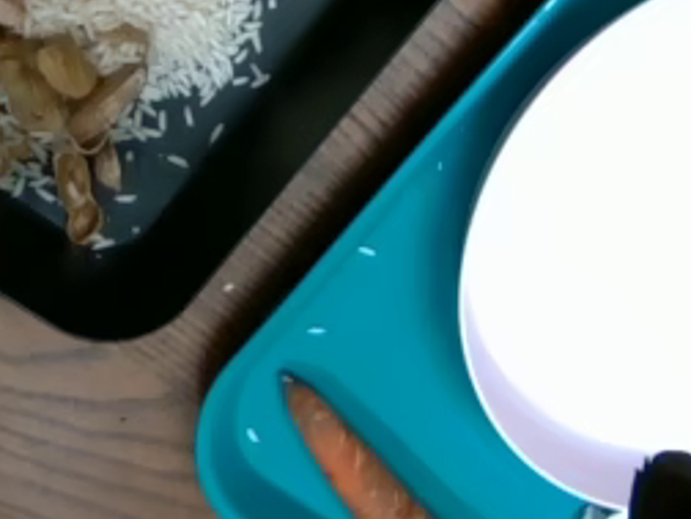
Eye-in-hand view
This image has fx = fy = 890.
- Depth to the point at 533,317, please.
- The camera is 30.1 centimeters from the point at 533,317.
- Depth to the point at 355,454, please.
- The camera is 29.6 centimeters from the point at 355,454.
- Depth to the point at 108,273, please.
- The camera is 25.9 centimeters from the point at 108,273.
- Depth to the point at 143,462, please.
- The camera is 29.9 centimeters from the point at 143,462.
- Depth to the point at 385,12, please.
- The camera is 23.5 centimeters from the point at 385,12.
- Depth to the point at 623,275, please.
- The camera is 30.6 centimeters from the point at 623,275.
